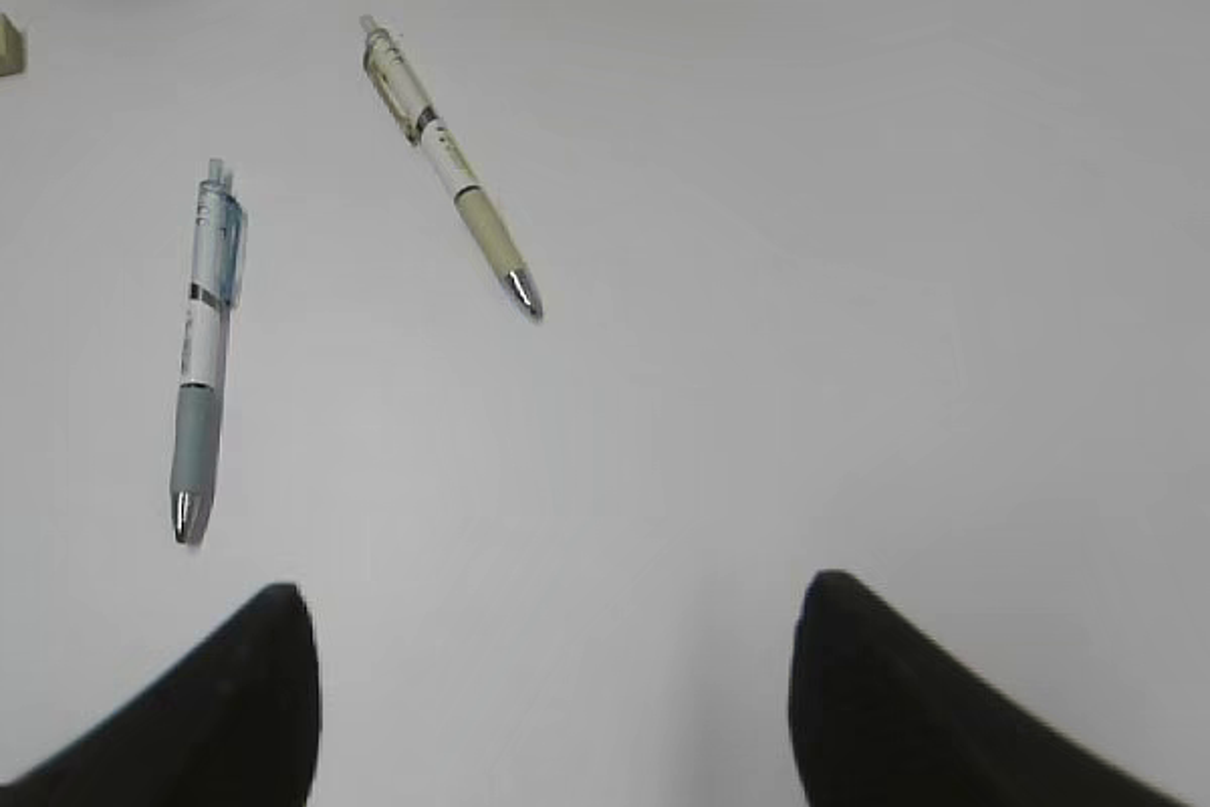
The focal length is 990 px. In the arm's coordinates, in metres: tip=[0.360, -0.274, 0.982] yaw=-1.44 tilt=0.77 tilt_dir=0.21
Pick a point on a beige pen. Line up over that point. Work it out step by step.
Beige pen: pixel (448, 168)
Where the gripper would land: (600, 744)
Error right in the image ~ -0.052 m
Error up in the image ~ 0.206 m
Image right, in the arm's axes = (cos(yaw), sin(yaw)) = (cos(-1.44), sin(-1.44)) = (0.130, -0.991)
Image up, in the arm's axes = (-sin(yaw), cos(yaw)) = (0.991, 0.130)
Move = error right * image right + error up * image up = -0.052 * (0.130, -0.991) + 0.206 * (0.991, 0.130) = (0.197, 0.078) m
New position = tip + move = (0.360, -0.274) + (0.197, 0.078) = (0.557, -0.196) m
Distance to move = sqrt(0.197**2 + 0.078**2) = 0.212 m
Lined up already (within 0.02 m)? 0.212 >= 0.02, so no
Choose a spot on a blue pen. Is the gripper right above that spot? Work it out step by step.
Blue pen: pixel (198, 354)
Where the gripper would land: (600, 744)
Error right in the image ~ -0.136 m
Error up in the image ~ 0.132 m
Image right, in the arm's axes = (cos(yaw), sin(yaw)) = (cos(-1.44), sin(-1.44)) = (0.130, -0.991)
Image up, in the arm's axes = (-sin(yaw), cos(yaw)) = (0.991, 0.130)
Move = error right * image right + error up * image up = -0.136 * (0.130, -0.991) + 0.132 * (0.991, 0.130) = (0.113, 0.152) m
New position = tip + move = (0.360, -0.274) + (0.113, 0.152) = (0.473, -0.122) m
Distance to move = sqrt(0.113**2 + 0.152**2) = 0.189 m
Lined up (within 0.02 m)? 0.189 >= 0.02, so no
